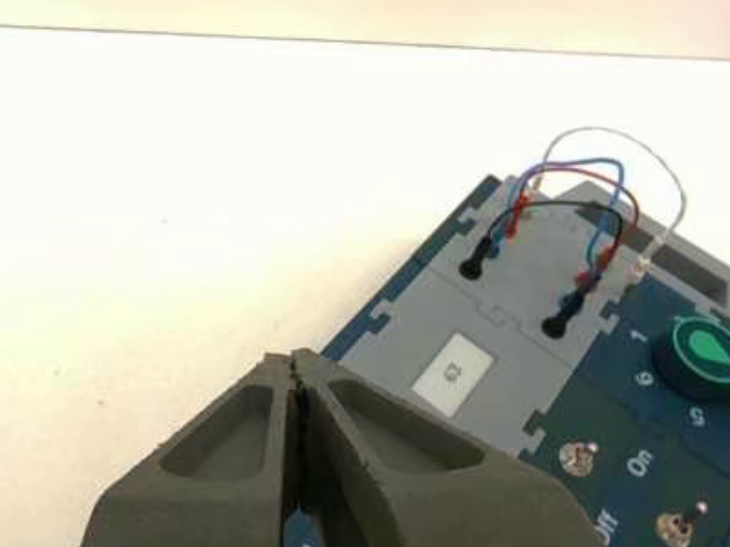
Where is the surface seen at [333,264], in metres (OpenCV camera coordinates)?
(-0.024, -0.007, 0.561)

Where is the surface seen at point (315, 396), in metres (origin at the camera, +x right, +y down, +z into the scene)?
(-0.008, 0.019, 0.122)

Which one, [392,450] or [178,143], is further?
[178,143]

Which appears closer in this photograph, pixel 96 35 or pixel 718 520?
pixel 718 520

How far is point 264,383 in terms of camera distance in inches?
4.78

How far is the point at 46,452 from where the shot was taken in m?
0.424

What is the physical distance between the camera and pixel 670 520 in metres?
0.413

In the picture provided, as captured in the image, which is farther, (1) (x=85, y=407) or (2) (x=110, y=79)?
(2) (x=110, y=79)

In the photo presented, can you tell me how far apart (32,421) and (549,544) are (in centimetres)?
41.2

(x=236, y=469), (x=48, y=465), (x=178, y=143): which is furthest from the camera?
(x=178, y=143)

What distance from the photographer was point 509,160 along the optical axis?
676mm

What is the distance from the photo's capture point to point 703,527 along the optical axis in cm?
41.6

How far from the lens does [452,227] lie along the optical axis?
19.38 inches

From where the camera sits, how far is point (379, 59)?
715 millimetres

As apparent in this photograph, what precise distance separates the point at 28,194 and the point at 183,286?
0.131 m

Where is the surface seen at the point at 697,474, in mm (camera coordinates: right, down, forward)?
(165, 102, 434)

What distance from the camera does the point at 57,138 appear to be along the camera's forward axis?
1.848ft

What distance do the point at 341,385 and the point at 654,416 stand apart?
365 millimetres

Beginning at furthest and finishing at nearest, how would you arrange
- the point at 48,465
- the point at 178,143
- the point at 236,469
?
the point at 178,143 > the point at 48,465 > the point at 236,469

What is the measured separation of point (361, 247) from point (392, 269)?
0.089 ft

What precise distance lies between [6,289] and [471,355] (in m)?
0.286

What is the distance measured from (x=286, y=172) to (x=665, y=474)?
32.4 centimetres

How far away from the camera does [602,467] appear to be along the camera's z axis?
421 mm
